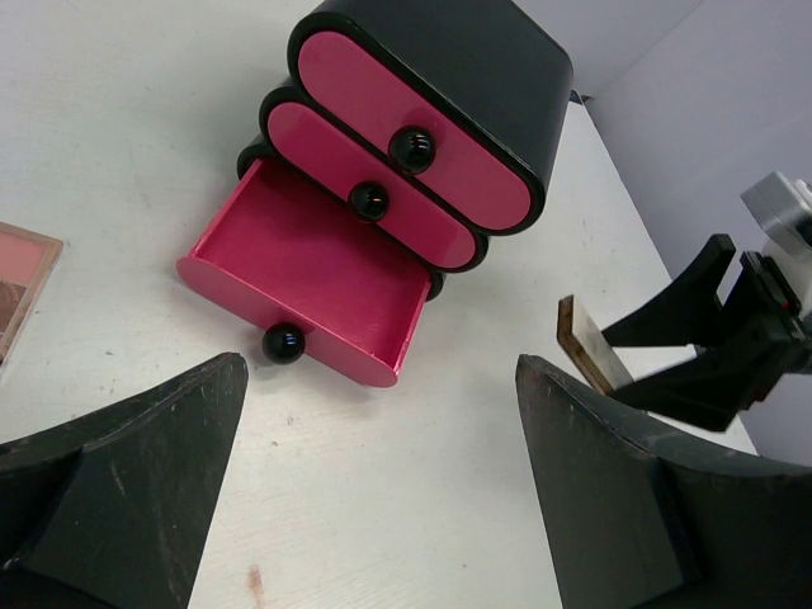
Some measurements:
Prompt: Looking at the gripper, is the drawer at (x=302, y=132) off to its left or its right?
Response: left

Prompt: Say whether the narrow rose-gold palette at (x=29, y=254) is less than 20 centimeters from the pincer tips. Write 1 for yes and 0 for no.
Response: 0

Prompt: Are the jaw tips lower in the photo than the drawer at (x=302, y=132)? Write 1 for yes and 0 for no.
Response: 1

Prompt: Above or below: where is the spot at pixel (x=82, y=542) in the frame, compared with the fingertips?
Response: below

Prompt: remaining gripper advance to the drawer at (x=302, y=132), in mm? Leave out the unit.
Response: 232

